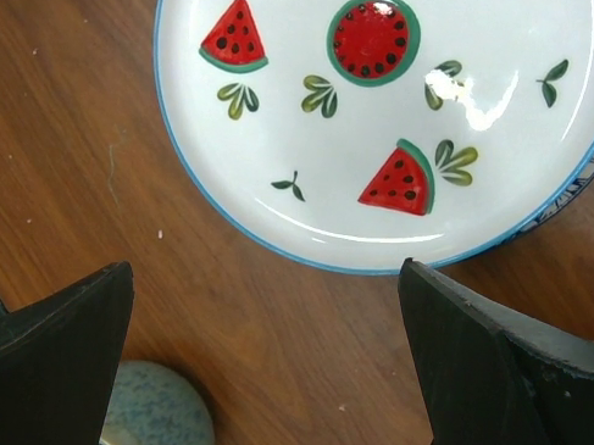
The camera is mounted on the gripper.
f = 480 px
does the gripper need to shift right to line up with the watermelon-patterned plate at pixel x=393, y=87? Yes
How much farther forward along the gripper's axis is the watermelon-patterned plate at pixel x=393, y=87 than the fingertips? About 10.4 centimetres
